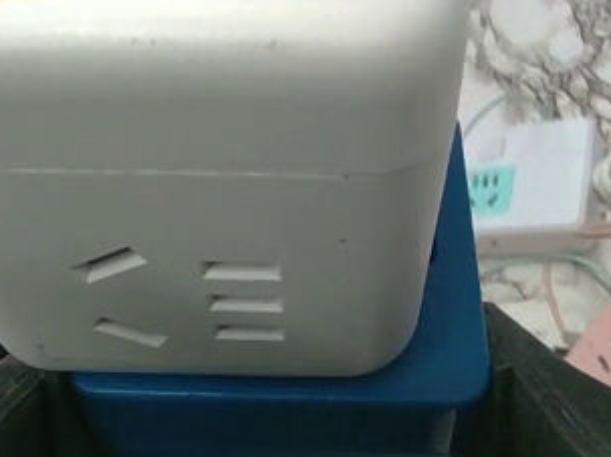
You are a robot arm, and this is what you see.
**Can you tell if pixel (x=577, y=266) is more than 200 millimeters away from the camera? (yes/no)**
Yes

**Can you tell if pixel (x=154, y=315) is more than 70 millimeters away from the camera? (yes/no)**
Yes

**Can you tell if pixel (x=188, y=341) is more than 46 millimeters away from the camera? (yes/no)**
Yes

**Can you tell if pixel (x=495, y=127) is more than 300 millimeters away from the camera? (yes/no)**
Yes

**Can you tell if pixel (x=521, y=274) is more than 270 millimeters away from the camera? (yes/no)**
Yes

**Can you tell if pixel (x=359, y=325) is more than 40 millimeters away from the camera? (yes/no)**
Yes

